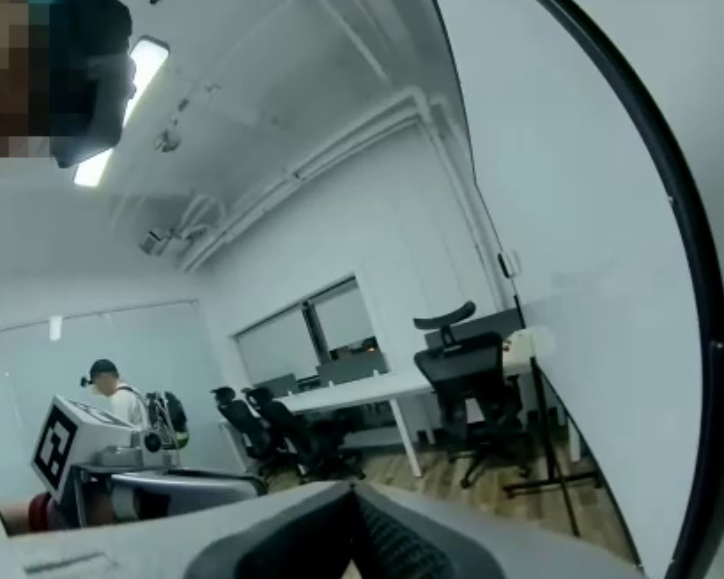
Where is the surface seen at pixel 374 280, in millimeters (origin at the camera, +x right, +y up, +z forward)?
(117, 86, 2563)

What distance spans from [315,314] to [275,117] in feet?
7.086

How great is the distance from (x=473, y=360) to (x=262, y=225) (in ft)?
9.038

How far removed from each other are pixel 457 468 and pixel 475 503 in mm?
442

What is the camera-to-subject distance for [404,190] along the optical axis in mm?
2424

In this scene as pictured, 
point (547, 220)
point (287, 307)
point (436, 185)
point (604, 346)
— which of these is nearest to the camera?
point (604, 346)

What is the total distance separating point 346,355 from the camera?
2911 mm

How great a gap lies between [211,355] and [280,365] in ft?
3.153

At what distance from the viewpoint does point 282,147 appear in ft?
9.701

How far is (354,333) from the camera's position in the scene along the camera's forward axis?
2.869m

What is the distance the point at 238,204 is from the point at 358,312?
5.711ft

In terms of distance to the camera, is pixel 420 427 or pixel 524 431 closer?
pixel 524 431

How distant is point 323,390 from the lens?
2603 mm

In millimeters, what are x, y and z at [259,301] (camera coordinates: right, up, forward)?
(-1268, -125, 3219)

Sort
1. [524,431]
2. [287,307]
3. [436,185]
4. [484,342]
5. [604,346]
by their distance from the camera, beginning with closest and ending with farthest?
1. [604,346]
2. [484,342]
3. [524,431]
4. [436,185]
5. [287,307]

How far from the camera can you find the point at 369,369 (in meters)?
2.543

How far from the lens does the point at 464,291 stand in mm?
2200

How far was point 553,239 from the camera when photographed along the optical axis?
1.436ft

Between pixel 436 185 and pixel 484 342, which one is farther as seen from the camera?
pixel 436 185

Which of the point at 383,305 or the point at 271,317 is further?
the point at 271,317

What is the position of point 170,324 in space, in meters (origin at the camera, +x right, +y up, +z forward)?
(-2.375, -0.348, 2.907)

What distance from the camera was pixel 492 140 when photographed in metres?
0.590

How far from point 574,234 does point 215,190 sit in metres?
3.728
